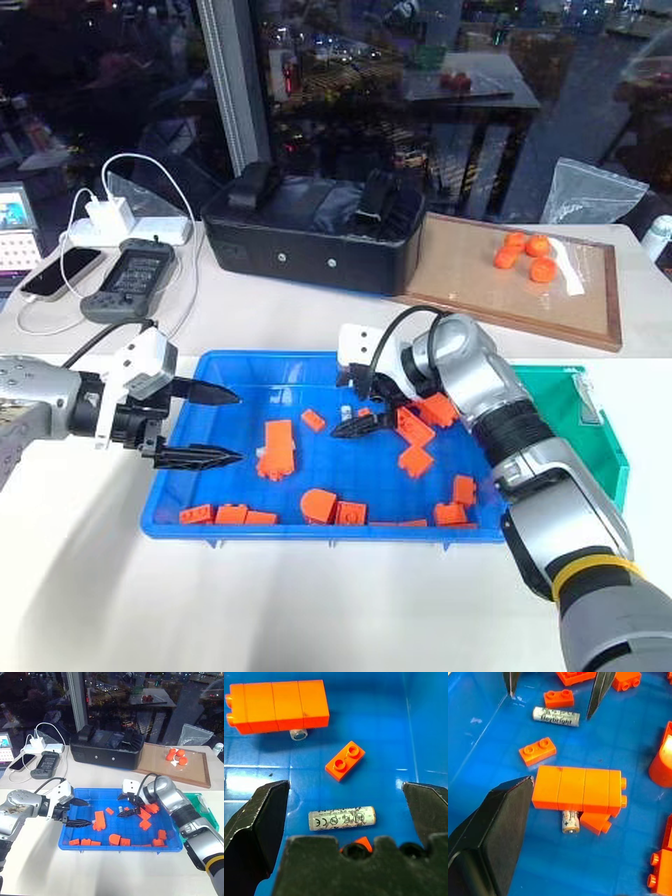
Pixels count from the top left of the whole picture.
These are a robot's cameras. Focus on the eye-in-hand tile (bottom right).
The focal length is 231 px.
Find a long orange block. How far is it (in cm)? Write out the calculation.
Pixel: (576, 788)
Edges: (569, 810), (573, 767)
Apparent size = sqrt((573 - 569)**2 + (810 - 767)**2) = 43 px
Real size ~ 3.2 cm
Distance = focal length * real size / apparent size = 231 * 3.2 / 43 = 17.2 cm
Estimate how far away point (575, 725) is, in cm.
22.3
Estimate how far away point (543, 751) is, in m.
0.20
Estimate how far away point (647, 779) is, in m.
0.21
